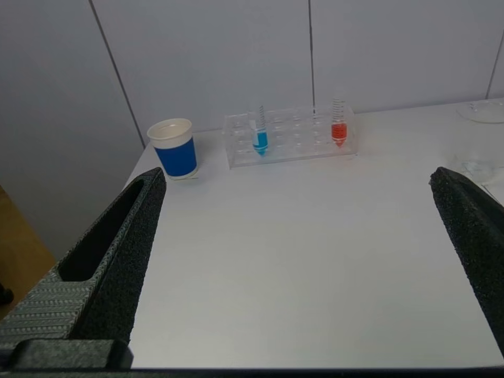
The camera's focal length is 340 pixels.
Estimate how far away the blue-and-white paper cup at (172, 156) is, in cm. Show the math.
Real size ≈ 11.0 cm
Edges: (167, 120), (176, 179)
Apparent size = √((176 - 167)² + (179 - 120)²) = 60 px
Distance from the camera = focal length × real size / apparent size = 340 × 11.0 / 60 = 62.3 cm
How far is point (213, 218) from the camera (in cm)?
53.5
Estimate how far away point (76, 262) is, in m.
0.079
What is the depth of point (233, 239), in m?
0.488
